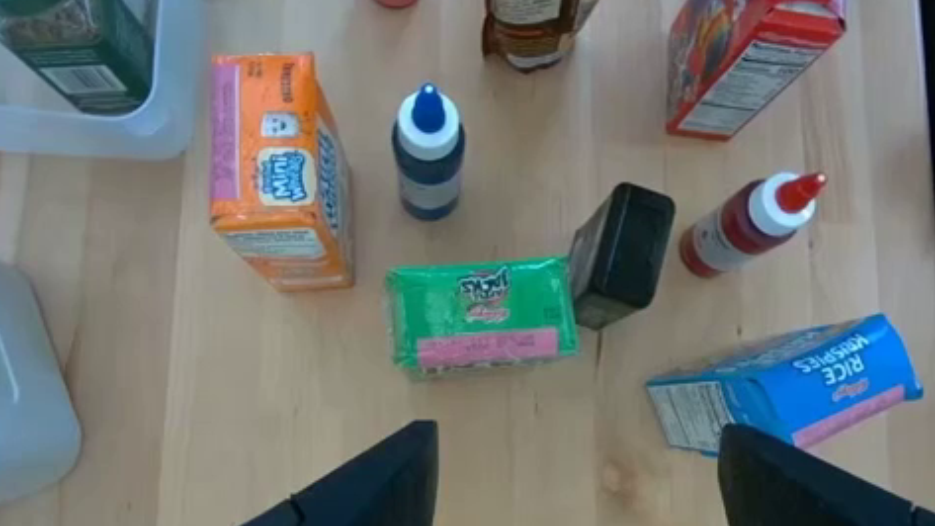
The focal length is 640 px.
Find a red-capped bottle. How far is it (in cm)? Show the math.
Location: (756, 222)
Opposite edges: (739, 192), (771, 249)
Apparent span = √((771 − 739)² + (249 − 192)²) = 65 px
Actual span ≈ 3.2 cm
Distance from the camera = focal length × actual span ÷ apparent span = 640 × 3.2 ÷ 65 = 31.5 cm
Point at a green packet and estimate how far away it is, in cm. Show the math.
Location: (479, 313)
Opposite edges: (392, 324), (571, 304)
Apparent span = √((571 − 392)² + (324 − 304)²) = 180 px
Actual span ≈ 7.0 cm
Distance from the camera = focal length × actual span ÷ apparent span = 640 × 7.0 ÷ 180 = 24.9 cm
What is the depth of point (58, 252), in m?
0.343
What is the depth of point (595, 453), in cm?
37.0
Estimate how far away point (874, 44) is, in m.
0.431
